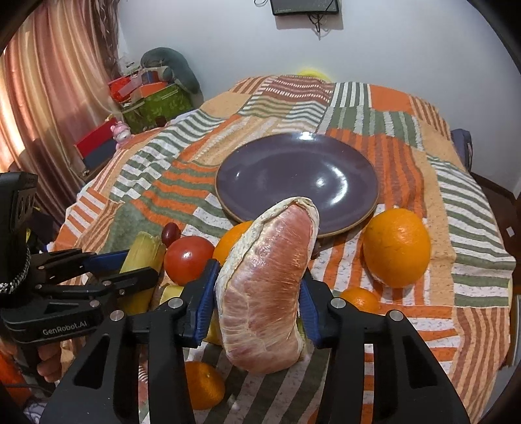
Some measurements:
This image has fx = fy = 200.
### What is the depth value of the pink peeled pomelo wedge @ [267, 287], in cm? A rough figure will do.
9

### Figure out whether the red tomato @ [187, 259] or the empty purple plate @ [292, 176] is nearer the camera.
red tomato

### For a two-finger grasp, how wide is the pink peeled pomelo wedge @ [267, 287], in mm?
41

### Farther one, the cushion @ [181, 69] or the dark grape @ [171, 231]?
cushion

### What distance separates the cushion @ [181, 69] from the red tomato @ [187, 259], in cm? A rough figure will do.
161

